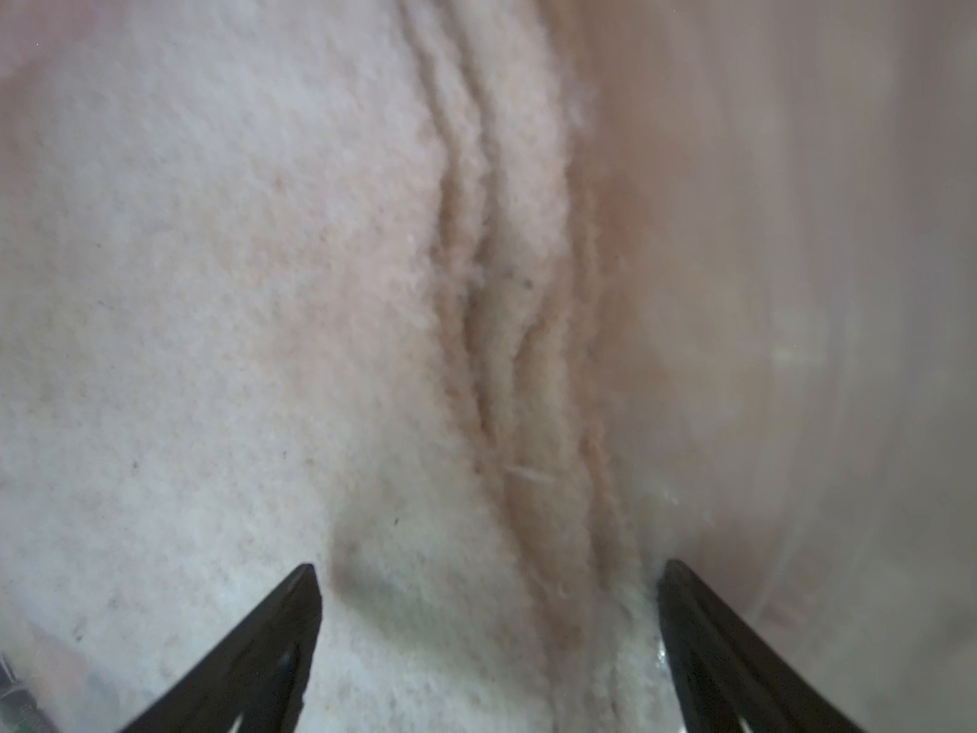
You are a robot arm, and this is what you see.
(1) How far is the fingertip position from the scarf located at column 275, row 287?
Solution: 82mm
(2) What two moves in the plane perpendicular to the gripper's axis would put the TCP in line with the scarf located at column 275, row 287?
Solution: left 49mm and up 59mm
